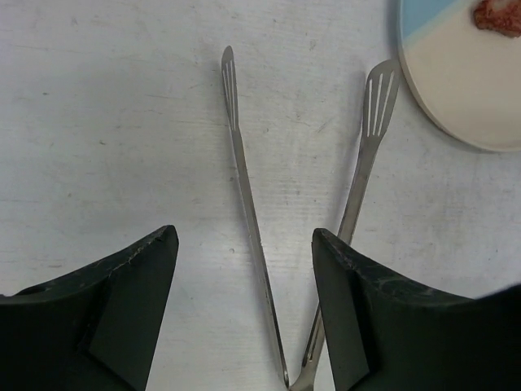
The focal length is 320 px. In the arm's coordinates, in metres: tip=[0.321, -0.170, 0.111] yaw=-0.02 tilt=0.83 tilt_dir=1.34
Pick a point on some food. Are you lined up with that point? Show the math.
Food: pixel (498, 15)
Spot straight below the gripper: (220, 210)
Offset right in the picture ≈ 0.217 m
Offset up in the picture ≈ 0.151 m
Picture right, in the arm's axes = (cos(yaw), sin(yaw)) = (cos(-0.02), sin(-0.02)) = (1.000, -0.020)
Picture up, in the arm's axes = (-sin(yaw), cos(yaw)) = (0.020, 1.000)
Move = offset right * picture right + offset up * picture up = 0.217 * (1.000, -0.020) + 0.151 * (0.020, 1.000) = (0.220, 0.147) m
Goal = tip + move = (0.321, -0.170) + (0.220, 0.147) = (0.541, -0.023) m
Length of the move = sqrt(0.220^2 + 0.147^2) = 0.265 m
Lined up (within 0.02 m)? 0.265 >= 0.02, so no
